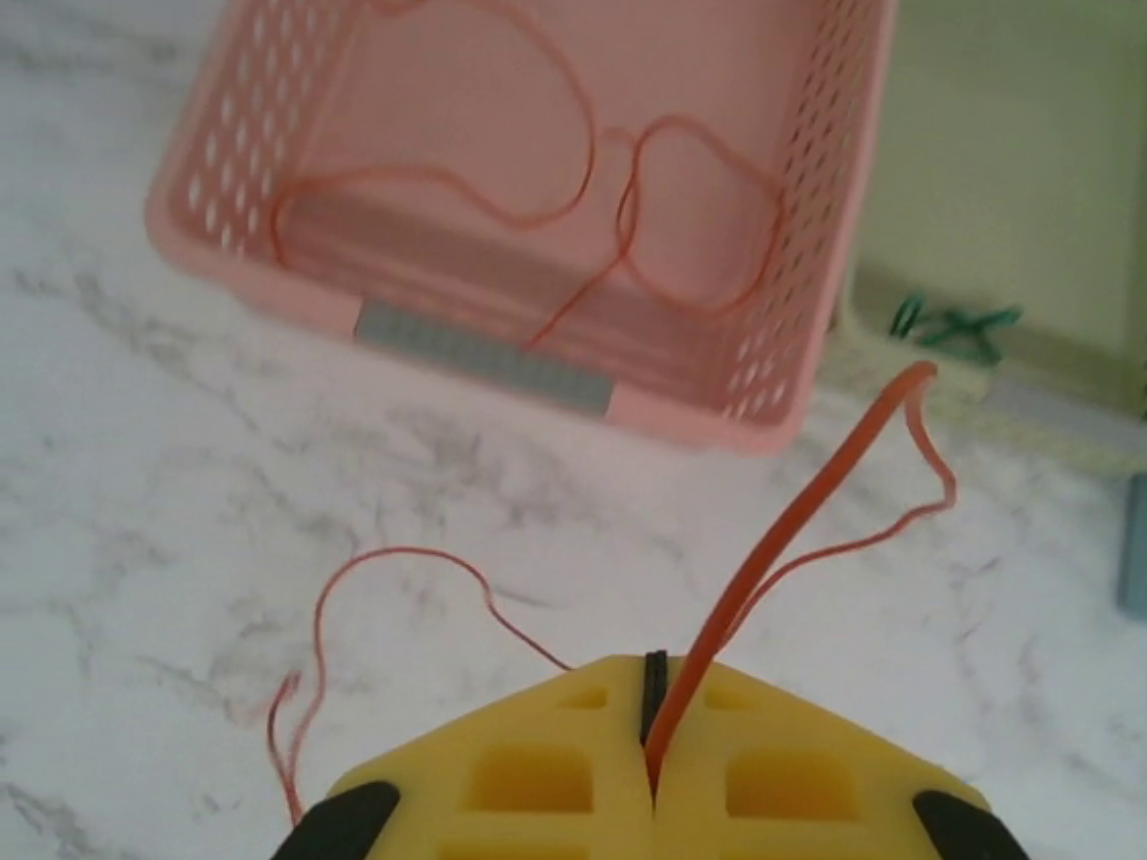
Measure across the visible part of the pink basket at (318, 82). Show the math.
Real size ~ 21.4 cm
Edge pixels: (205, 60), (854, 222)
Size in pixels = sqrt((854 - 205)**2 + (222 - 60)**2) = 669 px
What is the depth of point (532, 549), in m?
0.32
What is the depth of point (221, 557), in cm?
29.0
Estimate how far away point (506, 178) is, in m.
0.34
